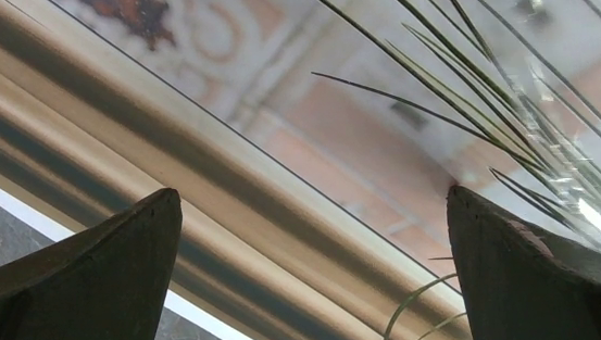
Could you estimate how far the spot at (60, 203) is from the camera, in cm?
Looks like 21.6 cm.

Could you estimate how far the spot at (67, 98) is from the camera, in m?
The depth is 0.168 m.

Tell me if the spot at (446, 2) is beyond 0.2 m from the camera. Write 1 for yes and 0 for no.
0

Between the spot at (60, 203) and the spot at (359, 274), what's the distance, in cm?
About 13.7 cm apart.

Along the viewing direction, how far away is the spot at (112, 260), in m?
Depth: 0.101 m.

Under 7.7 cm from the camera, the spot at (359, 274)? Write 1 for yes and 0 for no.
0

